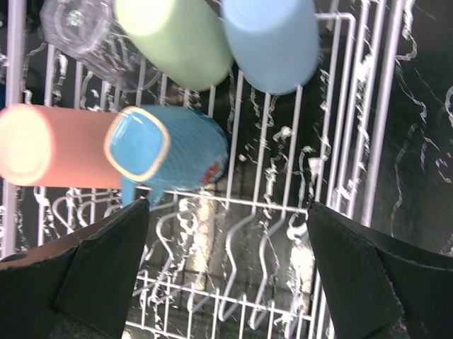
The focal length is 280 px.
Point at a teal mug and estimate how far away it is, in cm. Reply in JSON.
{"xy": [170, 148], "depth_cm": 19.9}
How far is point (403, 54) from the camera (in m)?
0.271
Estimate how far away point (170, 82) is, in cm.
32.8
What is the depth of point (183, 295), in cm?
34.0
